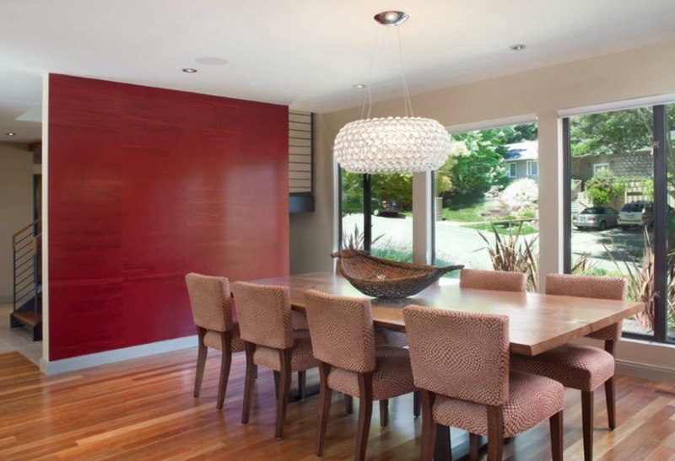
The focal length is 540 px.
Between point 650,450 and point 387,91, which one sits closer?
point 650,450

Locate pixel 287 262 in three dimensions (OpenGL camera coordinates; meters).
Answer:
(-0.56, -0.36, -6.02)

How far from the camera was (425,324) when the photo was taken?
7.26 ft

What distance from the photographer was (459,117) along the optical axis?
5082mm

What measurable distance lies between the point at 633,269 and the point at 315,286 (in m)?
2.51

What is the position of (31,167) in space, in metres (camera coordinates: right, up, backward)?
(-4.83, 1.00, -8.47)

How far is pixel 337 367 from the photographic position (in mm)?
2773

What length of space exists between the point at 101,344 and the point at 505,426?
3.78 metres

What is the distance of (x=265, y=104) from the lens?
227 inches

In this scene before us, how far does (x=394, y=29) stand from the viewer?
349 cm

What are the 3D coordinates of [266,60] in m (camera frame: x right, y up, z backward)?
(-0.55, 1.32, -4.17)

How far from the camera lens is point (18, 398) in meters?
3.80

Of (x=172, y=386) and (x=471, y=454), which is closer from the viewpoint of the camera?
(x=471, y=454)

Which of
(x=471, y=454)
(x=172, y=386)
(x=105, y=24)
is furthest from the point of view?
(x=172, y=386)

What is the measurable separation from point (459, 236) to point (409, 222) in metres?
0.65

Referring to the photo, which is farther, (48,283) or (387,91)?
(387,91)

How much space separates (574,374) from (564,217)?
6.76ft

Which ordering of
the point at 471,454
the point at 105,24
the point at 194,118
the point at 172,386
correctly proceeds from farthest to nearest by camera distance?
1. the point at 194,118
2. the point at 172,386
3. the point at 105,24
4. the point at 471,454

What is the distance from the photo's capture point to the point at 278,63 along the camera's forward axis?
14.0 ft

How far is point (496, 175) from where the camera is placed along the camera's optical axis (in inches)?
198

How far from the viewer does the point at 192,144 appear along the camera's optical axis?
17.2 ft

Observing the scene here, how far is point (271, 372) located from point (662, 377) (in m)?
2.98

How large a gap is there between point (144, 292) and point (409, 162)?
9.71 ft
